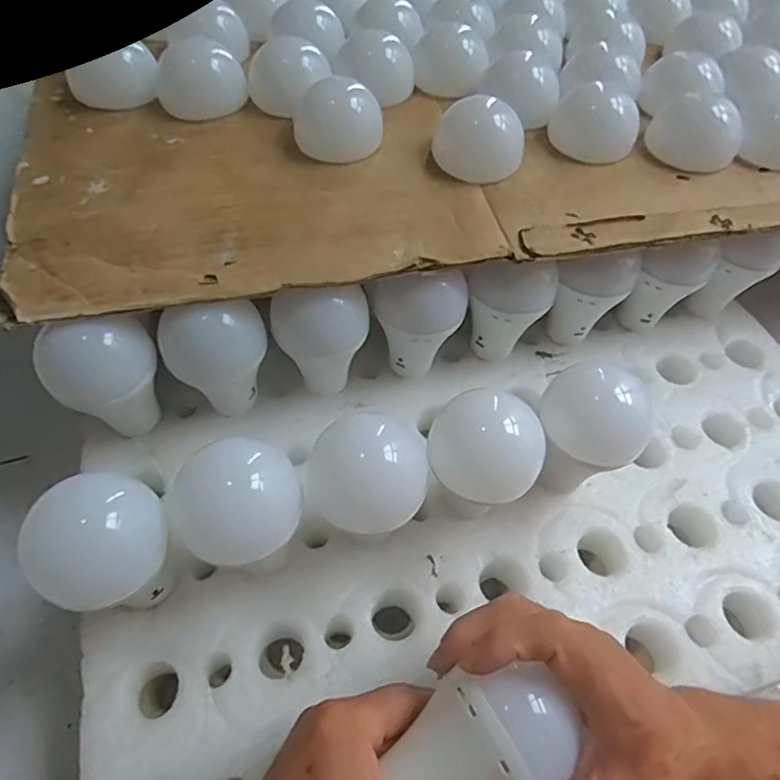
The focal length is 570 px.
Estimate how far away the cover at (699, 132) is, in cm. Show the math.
Opposite edges: (644, 134), (742, 134)
Physical size ≈ 7.6 cm
Apparent size = 742 - 644 = 98 px
Depth = focal length × physical size / apparent size = 570 × 7.6 / 98 = 44.2 cm
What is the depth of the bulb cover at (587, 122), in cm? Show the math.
Opposite edges: (546, 125), (639, 125)
Physical size ≈ 7.2 cm
Apparent size = 639 - 546 = 93 px
Depth = focal length × physical size / apparent size = 570 × 7.2 / 93 = 44.1 cm
